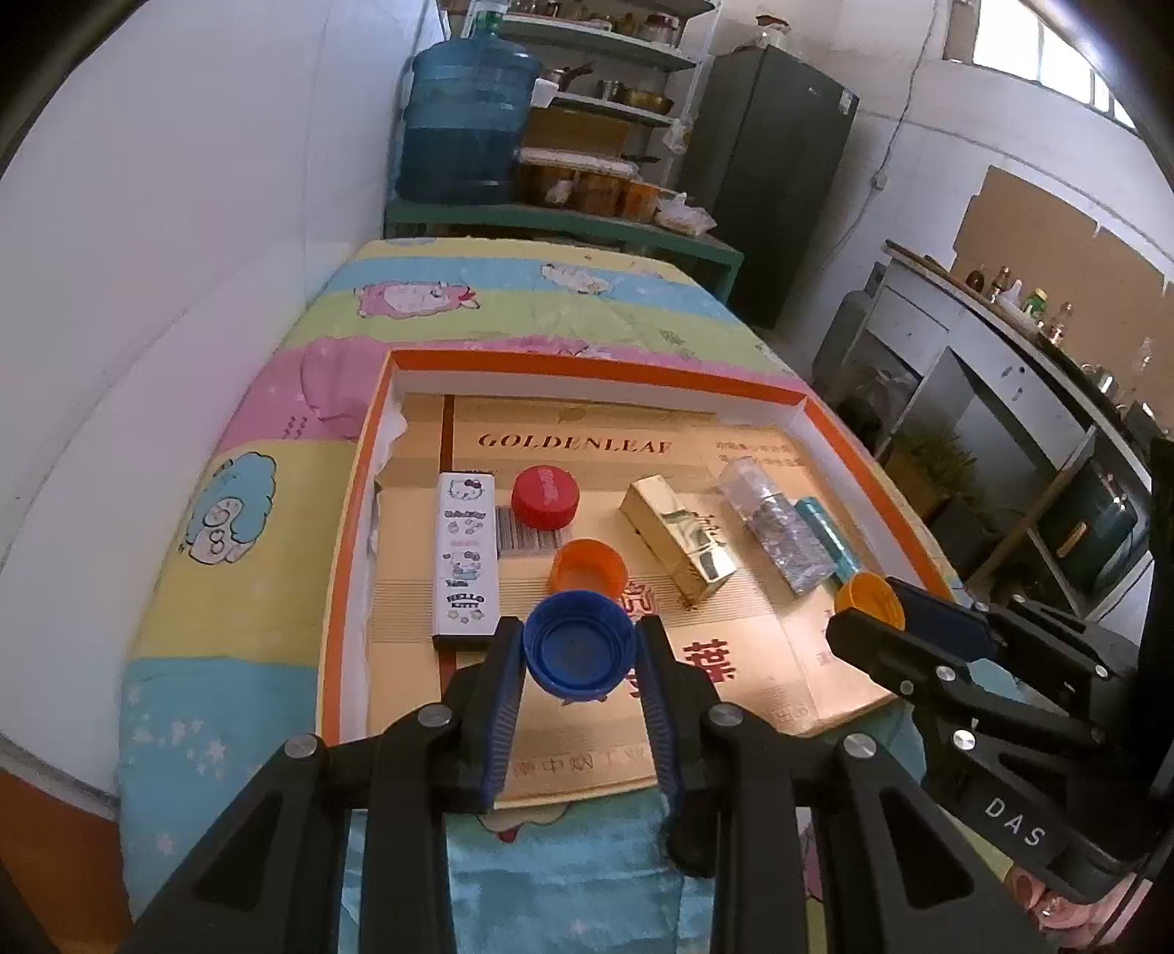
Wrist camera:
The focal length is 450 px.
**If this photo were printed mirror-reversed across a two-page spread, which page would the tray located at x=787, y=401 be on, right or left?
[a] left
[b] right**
[a]

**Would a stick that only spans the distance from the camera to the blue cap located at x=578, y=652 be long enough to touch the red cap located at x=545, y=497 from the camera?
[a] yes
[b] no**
[b]

